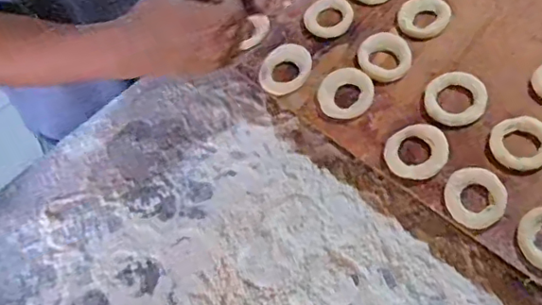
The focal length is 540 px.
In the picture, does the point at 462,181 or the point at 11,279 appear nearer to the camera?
the point at 462,181

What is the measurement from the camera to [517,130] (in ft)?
1.75

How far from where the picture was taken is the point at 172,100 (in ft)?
2.28

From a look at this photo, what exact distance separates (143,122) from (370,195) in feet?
0.96

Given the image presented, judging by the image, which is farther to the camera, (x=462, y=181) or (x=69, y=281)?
(x=69, y=281)

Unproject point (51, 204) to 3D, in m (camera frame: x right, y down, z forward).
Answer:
(-0.237, 0.054, 0.668)

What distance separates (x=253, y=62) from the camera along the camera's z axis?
0.66m

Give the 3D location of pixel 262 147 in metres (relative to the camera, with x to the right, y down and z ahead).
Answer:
(-0.005, -0.008, 0.643)

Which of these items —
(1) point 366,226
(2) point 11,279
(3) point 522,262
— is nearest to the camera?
(3) point 522,262

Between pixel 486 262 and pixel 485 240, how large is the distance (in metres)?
0.03

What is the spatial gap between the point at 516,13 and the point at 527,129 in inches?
6.98

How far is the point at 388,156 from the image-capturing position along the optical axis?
56.2 cm

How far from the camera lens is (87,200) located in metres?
0.66

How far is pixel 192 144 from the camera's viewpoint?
0.66 metres

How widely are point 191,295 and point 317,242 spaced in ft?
0.45

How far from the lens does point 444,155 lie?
54.9 centimetres

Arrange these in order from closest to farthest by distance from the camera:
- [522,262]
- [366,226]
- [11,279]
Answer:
[522,262] → [366,226] → [11,279]

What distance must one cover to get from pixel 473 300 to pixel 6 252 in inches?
19.44

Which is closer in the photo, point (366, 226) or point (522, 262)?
point (522, 262)

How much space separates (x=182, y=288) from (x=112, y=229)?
109mm

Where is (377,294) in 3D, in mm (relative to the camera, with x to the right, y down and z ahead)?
(110, 139, 545)

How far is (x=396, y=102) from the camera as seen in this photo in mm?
596

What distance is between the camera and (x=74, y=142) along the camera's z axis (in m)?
0.70
